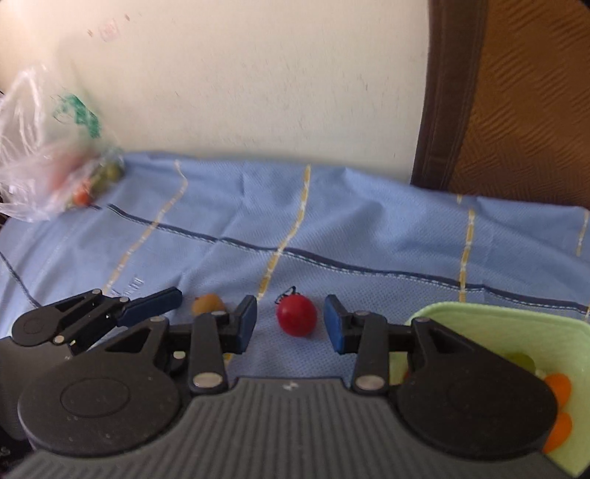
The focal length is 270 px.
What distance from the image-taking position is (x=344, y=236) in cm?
22.9

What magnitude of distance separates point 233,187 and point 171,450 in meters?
0.27

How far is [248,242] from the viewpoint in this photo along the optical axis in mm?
244

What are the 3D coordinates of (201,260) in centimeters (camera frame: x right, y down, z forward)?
(-7.6, 2.1, 23.4)

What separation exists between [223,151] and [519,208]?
326mm

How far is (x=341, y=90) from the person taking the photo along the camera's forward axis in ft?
0.67

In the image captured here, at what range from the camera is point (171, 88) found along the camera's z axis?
0.25 meters

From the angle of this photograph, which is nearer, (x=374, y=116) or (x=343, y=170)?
(x=374, y=116)

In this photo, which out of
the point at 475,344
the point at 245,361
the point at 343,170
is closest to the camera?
the point at 475,344

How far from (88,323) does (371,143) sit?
270 mm

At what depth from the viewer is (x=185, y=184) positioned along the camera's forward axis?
31.0 cm

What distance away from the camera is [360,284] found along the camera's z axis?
0.663 feet

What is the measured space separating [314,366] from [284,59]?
23.8cm

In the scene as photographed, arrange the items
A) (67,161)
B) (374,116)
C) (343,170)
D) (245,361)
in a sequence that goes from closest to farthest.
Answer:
(245,361) → (374,116) → (343,170) → (67,161)

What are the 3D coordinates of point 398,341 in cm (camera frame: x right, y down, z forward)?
(3.8, 3.6, 8.4)

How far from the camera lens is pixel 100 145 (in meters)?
0.34

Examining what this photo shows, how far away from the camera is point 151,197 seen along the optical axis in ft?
1.02

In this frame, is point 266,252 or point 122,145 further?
point 122,145

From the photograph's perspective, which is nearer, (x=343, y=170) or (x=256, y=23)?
(x=256, y=23)

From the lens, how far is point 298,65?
0.20m

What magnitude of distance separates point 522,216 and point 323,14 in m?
0.24

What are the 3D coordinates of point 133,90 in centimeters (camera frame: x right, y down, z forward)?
(-19.1, -18.1, 26.7)

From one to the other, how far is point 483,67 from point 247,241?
239 mm
